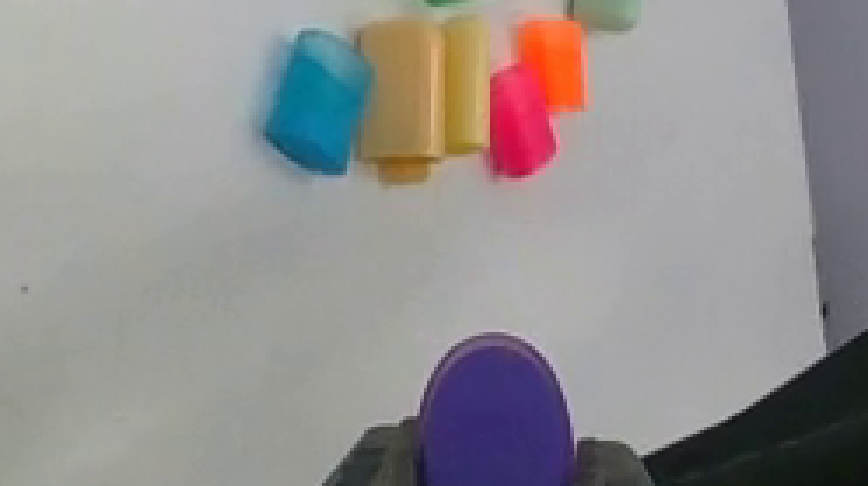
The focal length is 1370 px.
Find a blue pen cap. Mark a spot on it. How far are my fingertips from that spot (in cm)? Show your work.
Where the fingertips would meet: pixel (502, 455), depth ~ 14.9 cm
Blue pen cap: pixel (323, 78), depth ~ 35.7 cm
Forward = object depth - fingertip depth = 35.7 - 14.9 = 20.8 cm
Right of the fingertips ~ -5.5 cm
Down from the fingertips ~ -7.6 cm
Distance = sqrt(forward**2 + right**2 + down**2) = sqrt(20.8**2 + (-5.5)**2 + (-7.6)**2) = 22.8 cm
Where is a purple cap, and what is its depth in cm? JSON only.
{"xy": [495, 459], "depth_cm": 13.0}
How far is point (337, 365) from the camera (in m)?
0.376
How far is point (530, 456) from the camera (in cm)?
13.1
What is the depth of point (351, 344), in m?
0.381
